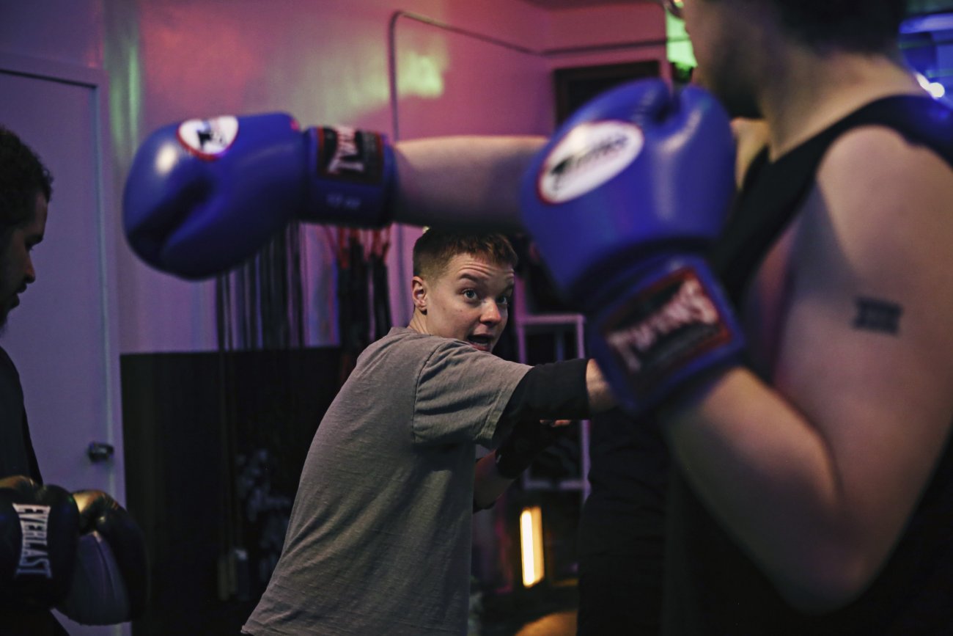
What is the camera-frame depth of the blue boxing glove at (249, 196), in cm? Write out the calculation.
Edges: (122, 208), (395, 177)
Physical span parallel to the image plane ≈ 30.2 cm
Span in the image = sqrt((395 - 122)^2 + (208 - 177)^2) = 275 px
Focal length ≈ 980 px
Depth = focal length * physical span / span in the image = 980 * 30.2 / 275 = 107.6 cm
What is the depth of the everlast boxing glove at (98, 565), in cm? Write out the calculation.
Edges: (104, 492), (84, 625)
Physical span parallel to the image plane ≈ 25.0 cm
Span in the image = sqrt((104 - 84)^2 + (625 - 492)^2) = 134 px
Depth = focal length * physical span / span in the image = 980 * 25.0 / 134 = 182.8 cm
